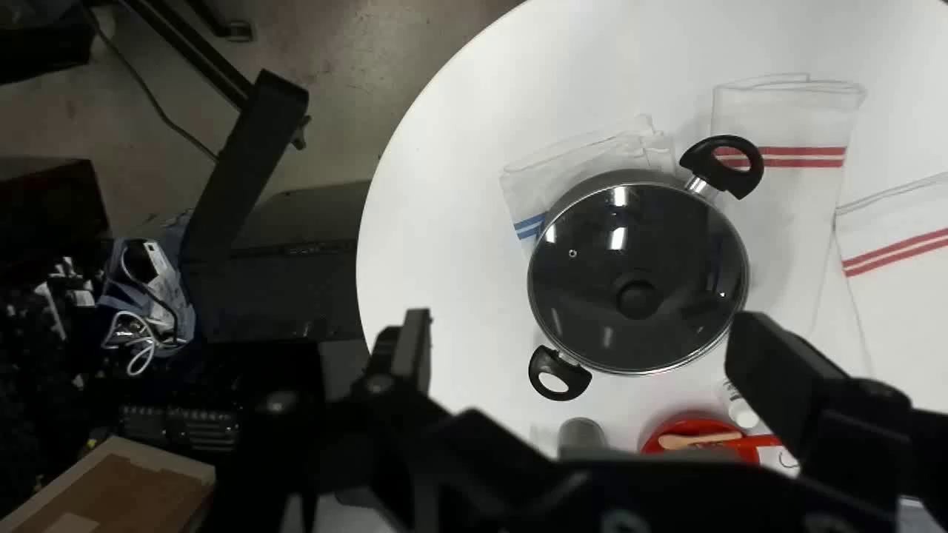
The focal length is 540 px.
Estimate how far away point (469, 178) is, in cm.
75.1
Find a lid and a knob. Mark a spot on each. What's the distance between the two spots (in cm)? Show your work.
Lid: at (652, 237), depth ≈ 61.8 cm
Knob: at (638, 297), depth ≈ 59.4 cm
Offset across the image ≈ 7.2 cm
Depth offset = 61.8 − 59.4 = 2.4 cm
Total distance = √(offset across the image² + depth offset²) = √(7.2² + 2.4²) = 7.6 cm
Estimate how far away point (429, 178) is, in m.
0.760
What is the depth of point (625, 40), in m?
0.646
